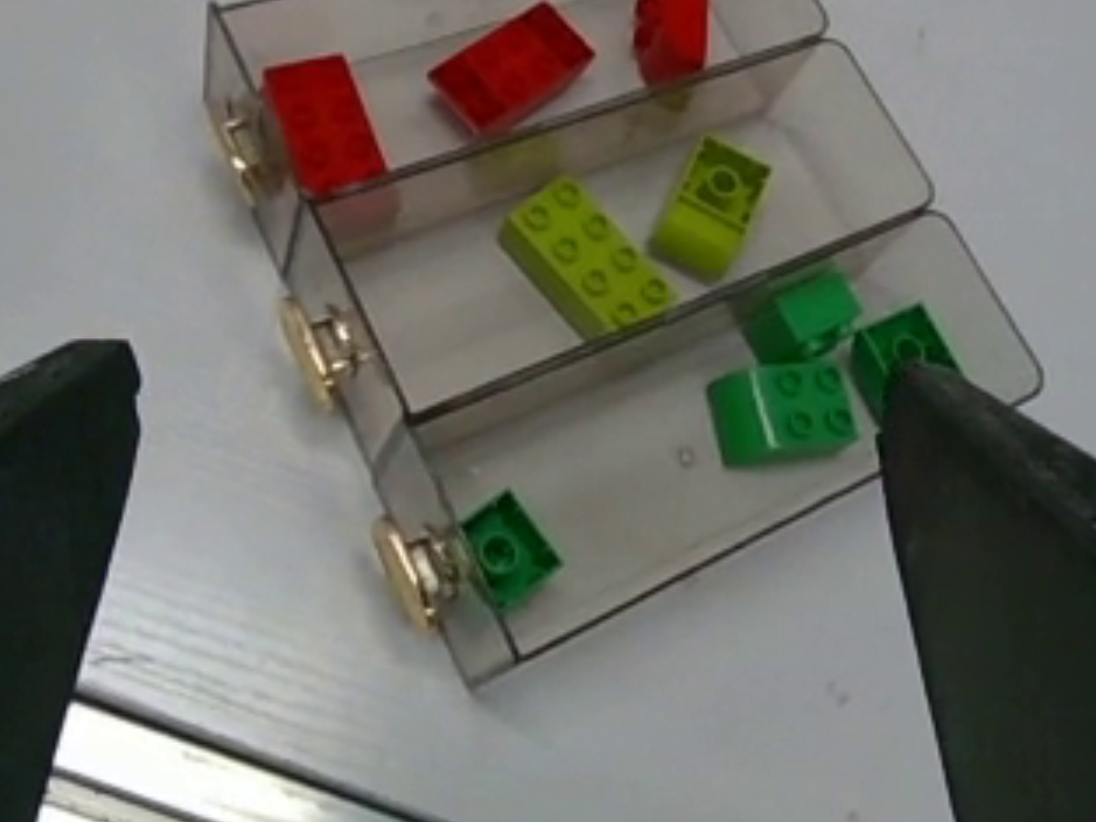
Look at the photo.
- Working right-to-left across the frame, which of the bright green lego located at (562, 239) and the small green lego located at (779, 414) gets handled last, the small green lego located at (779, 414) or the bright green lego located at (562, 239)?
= the bright green lego
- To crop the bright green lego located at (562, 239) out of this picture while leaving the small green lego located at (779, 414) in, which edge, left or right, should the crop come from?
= left
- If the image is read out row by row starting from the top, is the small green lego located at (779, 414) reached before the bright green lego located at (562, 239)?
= no
